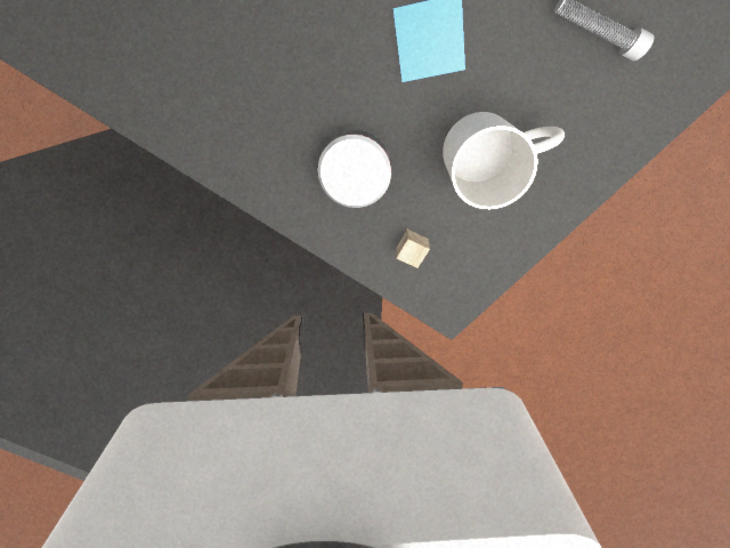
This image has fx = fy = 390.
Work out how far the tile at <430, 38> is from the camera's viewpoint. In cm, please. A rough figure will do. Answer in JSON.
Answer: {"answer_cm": 40}
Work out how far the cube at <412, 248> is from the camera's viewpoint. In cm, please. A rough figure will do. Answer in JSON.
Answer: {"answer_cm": 49}
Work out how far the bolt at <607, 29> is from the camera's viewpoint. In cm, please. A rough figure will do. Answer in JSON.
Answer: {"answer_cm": 37}
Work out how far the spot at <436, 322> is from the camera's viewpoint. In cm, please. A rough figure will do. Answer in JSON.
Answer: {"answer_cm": 59}
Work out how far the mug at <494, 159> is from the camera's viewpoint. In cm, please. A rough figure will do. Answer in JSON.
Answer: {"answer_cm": 45}
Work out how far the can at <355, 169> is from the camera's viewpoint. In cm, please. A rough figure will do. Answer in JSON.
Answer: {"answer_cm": 44}
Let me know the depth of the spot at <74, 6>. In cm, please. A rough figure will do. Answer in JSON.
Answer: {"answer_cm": 41}
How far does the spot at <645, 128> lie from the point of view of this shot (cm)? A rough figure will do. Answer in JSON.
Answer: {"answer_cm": 43}
